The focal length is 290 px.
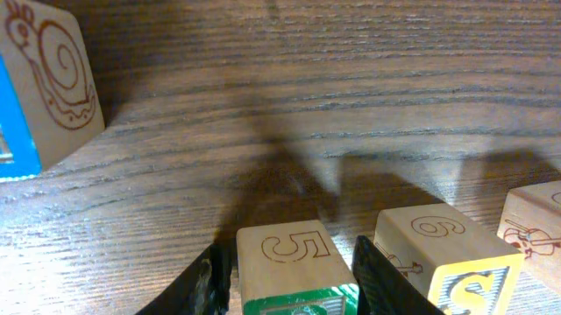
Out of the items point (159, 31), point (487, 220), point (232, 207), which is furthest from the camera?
point (487, 220)

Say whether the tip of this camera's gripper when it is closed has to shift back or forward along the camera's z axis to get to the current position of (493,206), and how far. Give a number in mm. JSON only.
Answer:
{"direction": "forward", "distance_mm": 22}

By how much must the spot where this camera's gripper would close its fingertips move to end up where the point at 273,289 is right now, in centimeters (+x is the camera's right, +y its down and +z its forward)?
(-0.1, -0.1, -2.6)

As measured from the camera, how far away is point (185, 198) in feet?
0.298

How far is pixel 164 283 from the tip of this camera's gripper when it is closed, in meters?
0.042

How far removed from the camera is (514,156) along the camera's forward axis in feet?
0.365

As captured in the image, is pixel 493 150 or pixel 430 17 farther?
pixel 493 150

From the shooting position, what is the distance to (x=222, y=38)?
7.8 cm

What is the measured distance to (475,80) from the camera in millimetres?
97

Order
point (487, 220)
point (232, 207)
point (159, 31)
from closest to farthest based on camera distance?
point (159, 31), point (232, 207), point (487, 220)

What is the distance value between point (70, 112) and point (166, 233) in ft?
0.156

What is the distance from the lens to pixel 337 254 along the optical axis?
0.277 feet

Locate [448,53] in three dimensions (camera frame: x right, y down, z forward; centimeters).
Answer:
(5.5, -3.4, 9.2)

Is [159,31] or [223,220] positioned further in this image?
[223,220]

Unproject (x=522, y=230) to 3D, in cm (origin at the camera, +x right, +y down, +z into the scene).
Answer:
(9.2, 2.8, 10.7)

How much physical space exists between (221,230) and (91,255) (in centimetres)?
4.2

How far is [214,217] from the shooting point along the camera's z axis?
95mm

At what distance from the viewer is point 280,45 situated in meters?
0.082

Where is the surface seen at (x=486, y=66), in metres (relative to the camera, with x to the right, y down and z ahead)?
(0.070, -0.032, 0.096)

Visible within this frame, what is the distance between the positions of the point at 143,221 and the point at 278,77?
62 mm

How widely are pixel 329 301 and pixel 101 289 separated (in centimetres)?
7.8

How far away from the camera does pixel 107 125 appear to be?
79 millimetres

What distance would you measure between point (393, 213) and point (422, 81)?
0.047m

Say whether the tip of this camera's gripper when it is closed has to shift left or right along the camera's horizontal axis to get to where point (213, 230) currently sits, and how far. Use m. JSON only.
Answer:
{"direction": "left", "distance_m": 0.022}

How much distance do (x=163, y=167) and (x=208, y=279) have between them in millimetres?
36

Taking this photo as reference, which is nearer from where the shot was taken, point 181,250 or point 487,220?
point 181,250

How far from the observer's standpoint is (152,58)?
7.6cm
